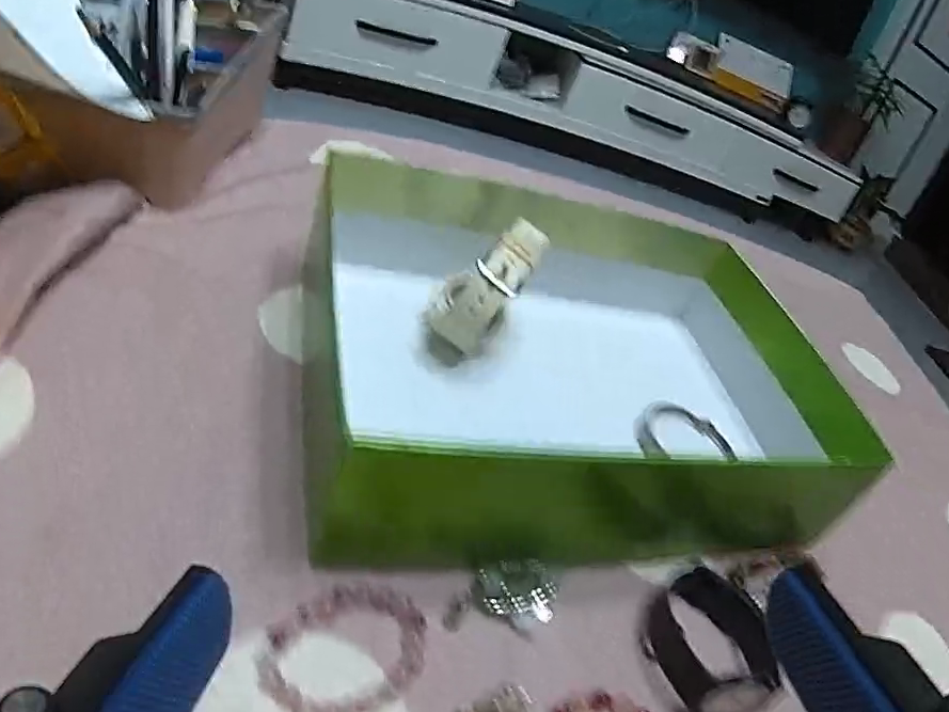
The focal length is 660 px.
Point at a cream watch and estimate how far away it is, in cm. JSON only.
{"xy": [481, 314], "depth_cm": 32.4}
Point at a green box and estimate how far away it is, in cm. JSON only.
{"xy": [551, 495], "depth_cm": 22.8}
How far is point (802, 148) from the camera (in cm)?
200.8
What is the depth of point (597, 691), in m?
0.230
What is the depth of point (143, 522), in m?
0.215
